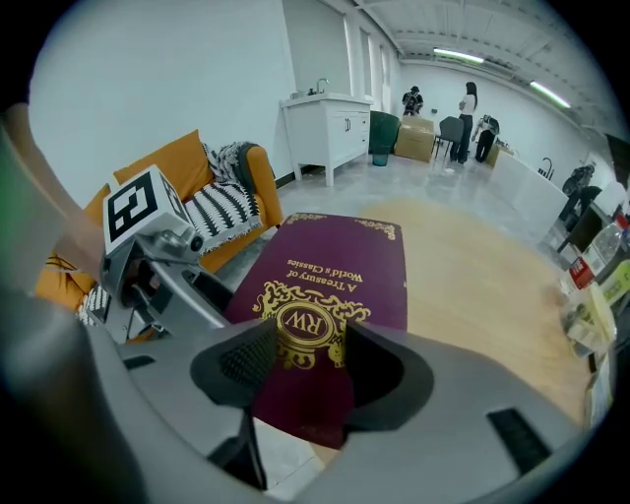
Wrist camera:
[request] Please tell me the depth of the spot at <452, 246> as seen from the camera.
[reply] approximately 28.8 in
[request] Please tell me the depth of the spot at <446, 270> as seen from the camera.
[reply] approximately 25.3 in
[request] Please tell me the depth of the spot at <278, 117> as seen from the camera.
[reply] approximately 41.2 in
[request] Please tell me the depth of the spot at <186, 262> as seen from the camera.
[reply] approximately 5.2 in
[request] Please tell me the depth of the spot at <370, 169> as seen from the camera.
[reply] approximately 62.5 in
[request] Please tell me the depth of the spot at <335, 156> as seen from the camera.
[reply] approximately 47.9 in
